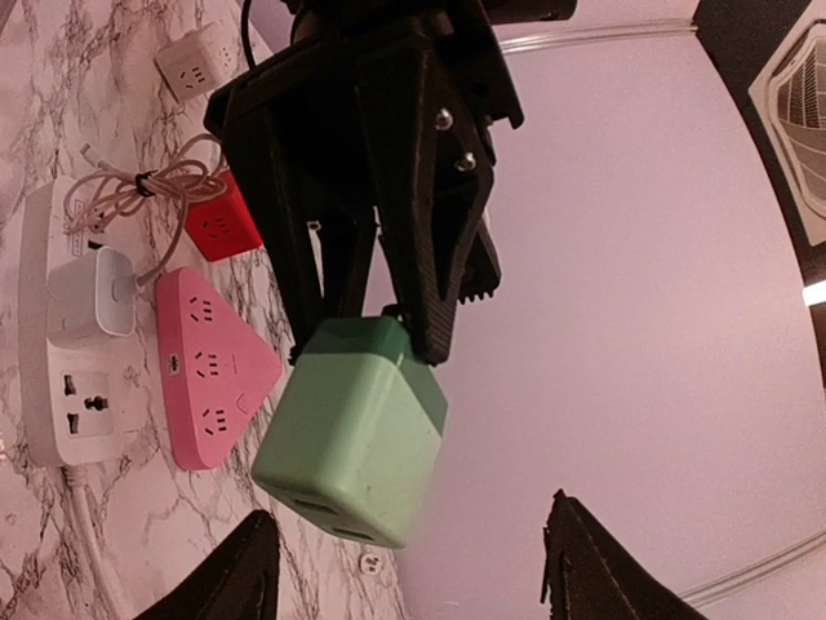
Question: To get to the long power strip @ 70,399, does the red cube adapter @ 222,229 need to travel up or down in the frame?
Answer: down

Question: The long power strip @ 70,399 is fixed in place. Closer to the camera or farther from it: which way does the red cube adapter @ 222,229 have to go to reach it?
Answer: closer

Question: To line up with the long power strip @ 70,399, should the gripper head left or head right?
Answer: left

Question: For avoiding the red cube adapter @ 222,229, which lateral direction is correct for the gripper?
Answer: right

